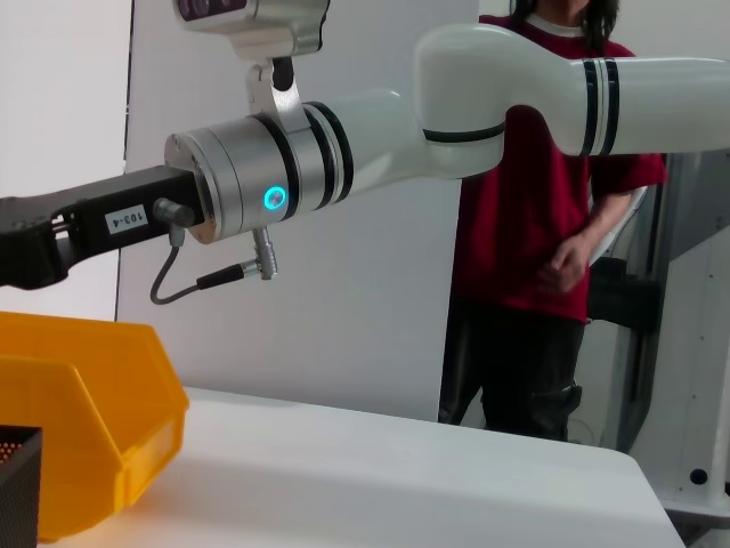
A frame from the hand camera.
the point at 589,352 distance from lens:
88 in
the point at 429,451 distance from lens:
27 in
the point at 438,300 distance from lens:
32 in
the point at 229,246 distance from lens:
33 in
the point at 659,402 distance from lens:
77 in
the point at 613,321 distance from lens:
81 in
